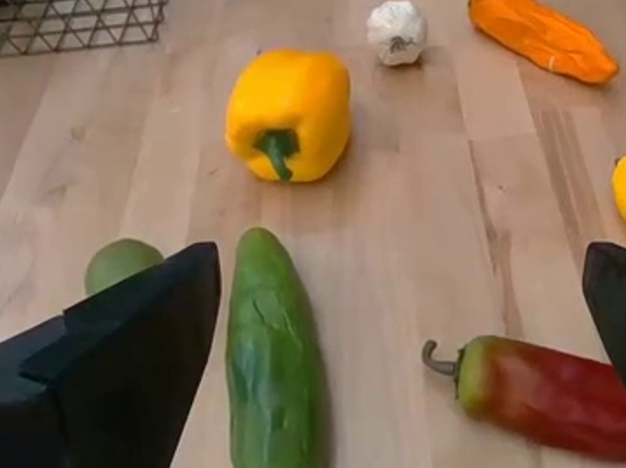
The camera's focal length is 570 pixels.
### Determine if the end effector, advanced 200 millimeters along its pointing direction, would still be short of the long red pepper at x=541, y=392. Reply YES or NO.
NO

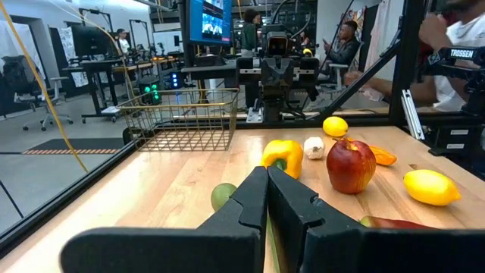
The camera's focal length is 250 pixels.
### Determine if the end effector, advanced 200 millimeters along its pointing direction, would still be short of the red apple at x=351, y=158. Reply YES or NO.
YES

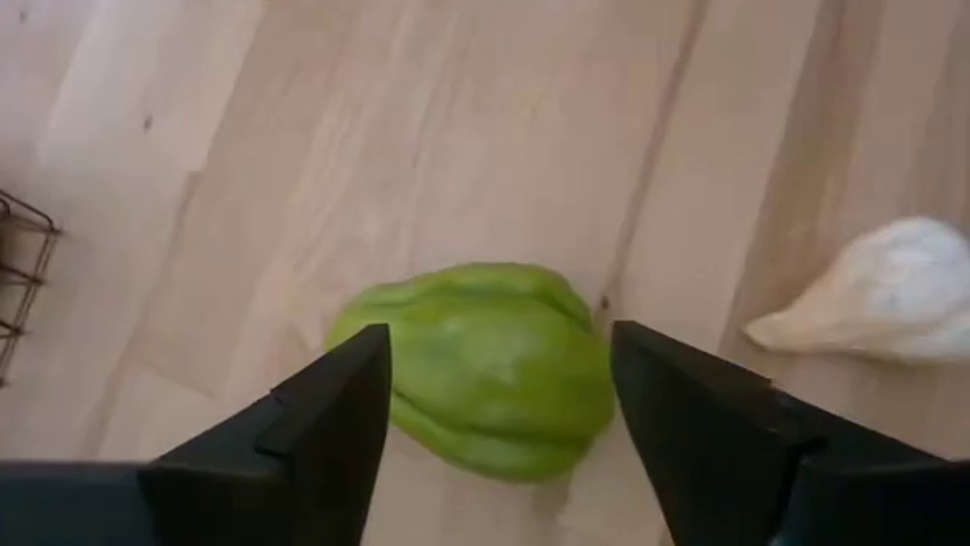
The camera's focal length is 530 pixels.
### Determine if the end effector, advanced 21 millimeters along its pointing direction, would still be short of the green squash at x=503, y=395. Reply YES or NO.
YES

